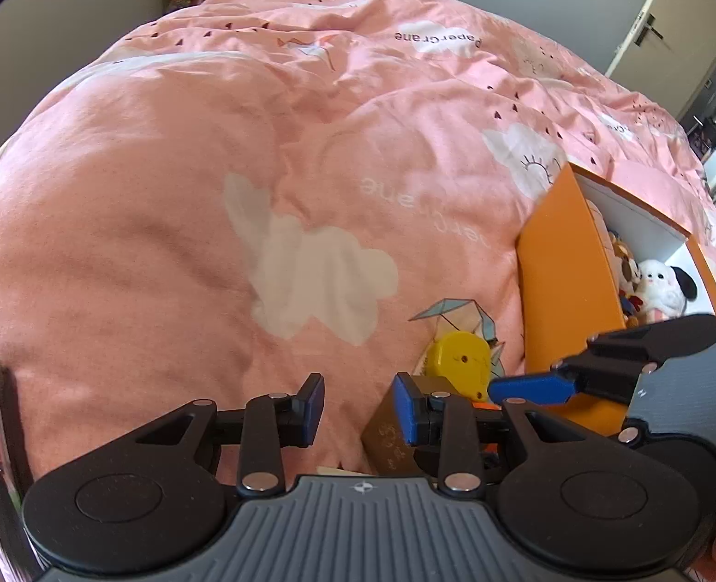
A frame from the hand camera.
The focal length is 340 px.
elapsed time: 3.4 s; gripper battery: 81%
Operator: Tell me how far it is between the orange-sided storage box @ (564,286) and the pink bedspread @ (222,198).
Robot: 10.0in
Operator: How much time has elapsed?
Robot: 3.4 seconds
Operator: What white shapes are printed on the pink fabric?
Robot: The pink fabric is printed with white cloud shapes.
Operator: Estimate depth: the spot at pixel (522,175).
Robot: 14.5in
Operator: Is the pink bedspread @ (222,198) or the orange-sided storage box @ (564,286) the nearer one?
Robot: the pink bedspread
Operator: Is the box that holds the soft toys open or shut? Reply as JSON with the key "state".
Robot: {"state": "open"}
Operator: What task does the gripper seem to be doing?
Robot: It seems to be handling small objects on a bed, perhaps to put them in the box of toys.
